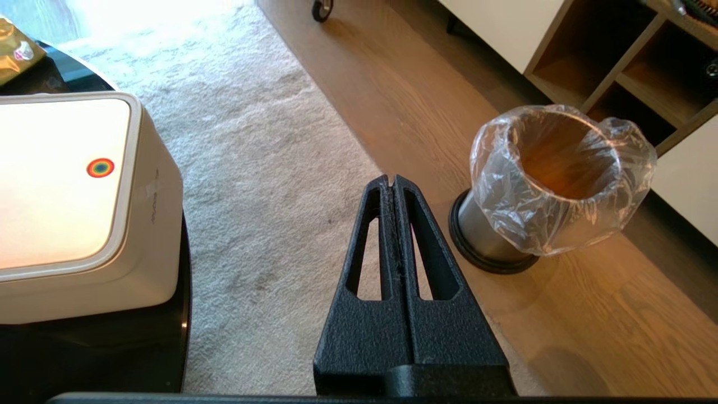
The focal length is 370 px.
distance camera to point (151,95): 102.3 centimeters.
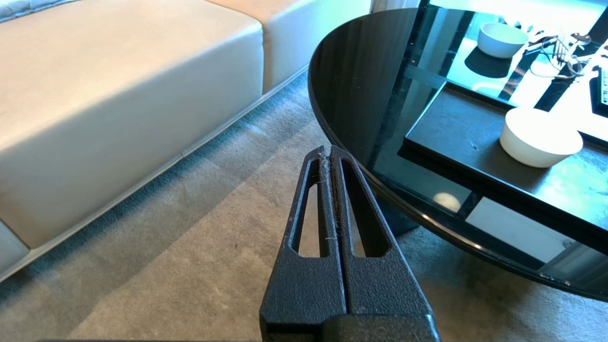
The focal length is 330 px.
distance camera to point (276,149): 119.8 centimeters.
